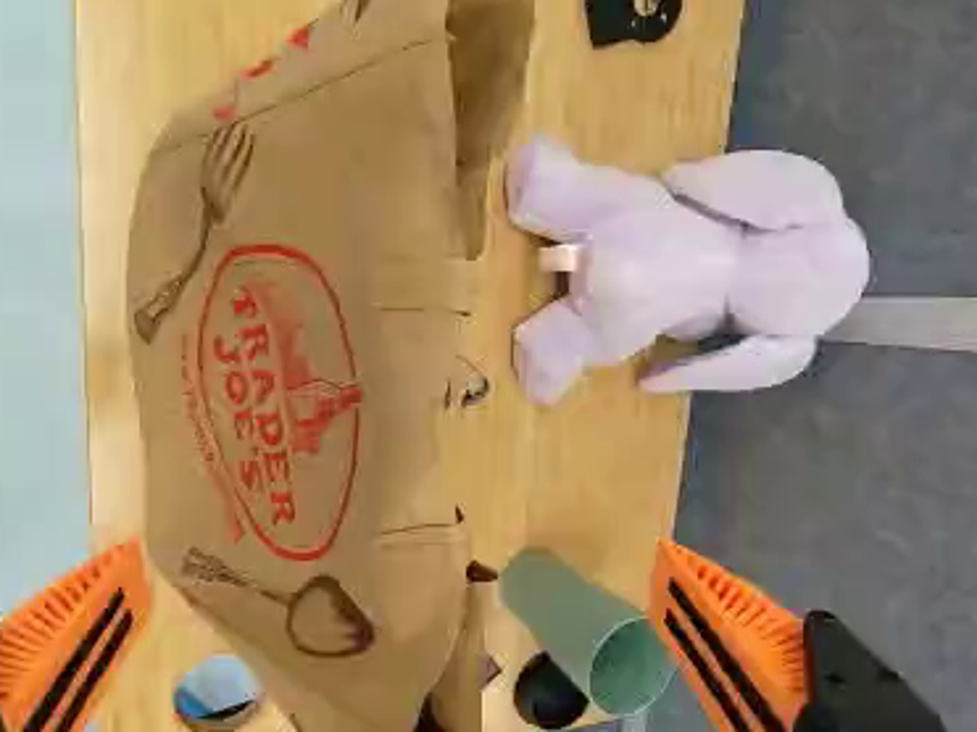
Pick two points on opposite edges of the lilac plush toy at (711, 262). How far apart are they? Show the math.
True span ≈ 22.9 cm
Edges: (573, 269), (871, 255)
Span in pixels = √((871 − 573)² + (269 − 255)²) = 298 px
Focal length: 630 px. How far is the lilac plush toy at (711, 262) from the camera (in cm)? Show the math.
Depth = focal length × true span ÷ span in pixels = 630 × 22.9 ÷ 298 = 48.4 cm
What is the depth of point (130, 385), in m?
0.502
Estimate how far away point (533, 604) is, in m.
0.600
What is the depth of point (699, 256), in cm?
52.3
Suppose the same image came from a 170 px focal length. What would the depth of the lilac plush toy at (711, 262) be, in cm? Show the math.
Depth = focal length × true span ÷ span in pixels = 170 × 22.9 ÷ 298 = 13.1 cm
